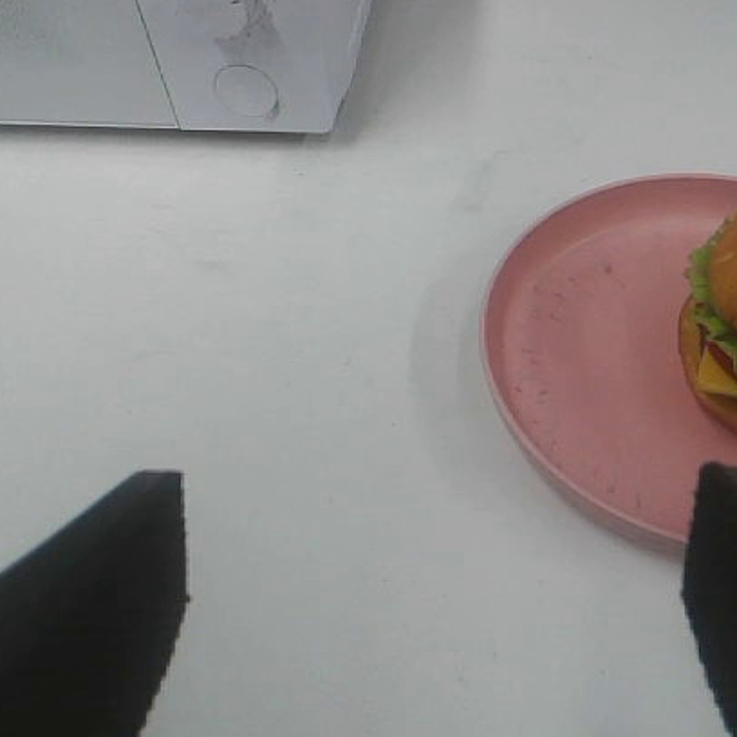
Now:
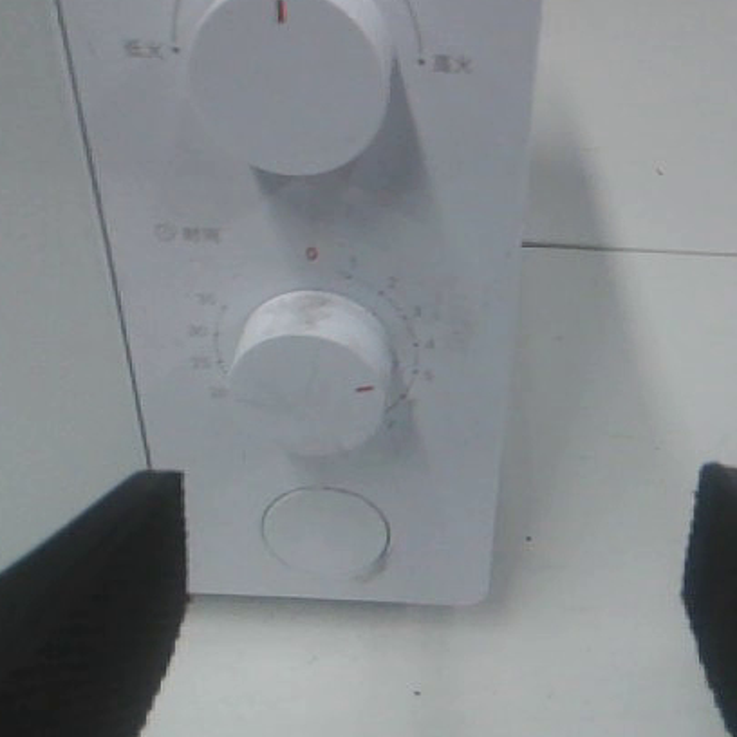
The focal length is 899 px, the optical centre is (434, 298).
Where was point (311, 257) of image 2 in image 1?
out of view
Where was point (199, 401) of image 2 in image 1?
[170, 18]
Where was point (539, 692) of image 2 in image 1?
[363, 175]
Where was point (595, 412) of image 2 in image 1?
[438, 48]
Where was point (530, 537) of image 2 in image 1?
[378, 112]
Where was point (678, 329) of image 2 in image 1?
out of view
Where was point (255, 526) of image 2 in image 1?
[211, 88]
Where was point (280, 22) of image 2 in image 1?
out of view
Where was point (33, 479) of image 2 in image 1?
[102, 65]
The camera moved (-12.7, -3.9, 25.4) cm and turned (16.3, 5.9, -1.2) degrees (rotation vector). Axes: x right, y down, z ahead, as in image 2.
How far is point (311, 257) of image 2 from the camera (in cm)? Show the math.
Match in image 1: out of view, so can't triangulate
Depth by eye: about 20.4 cm
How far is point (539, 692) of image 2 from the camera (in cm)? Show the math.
Match in image 1: (363, 175)
Lens distortion: small
With the camera's turn undone = (363, 175) rotated by (-16.3, -5.9, 1.2) degrees = (268, 430)
Disparity in x = 268 - 539 = -271 px
Pixels from centre = 268 - 434 = -166 px
Depth = (focal length * move right - pixels from centre * move ahead) / disparity = (899 * (-12.7) - (-166) * 25.4) / (-271) = (-11417.3 - (-4216.4)) / (-271) = -7200.9 / (-271) = 26.6 cm
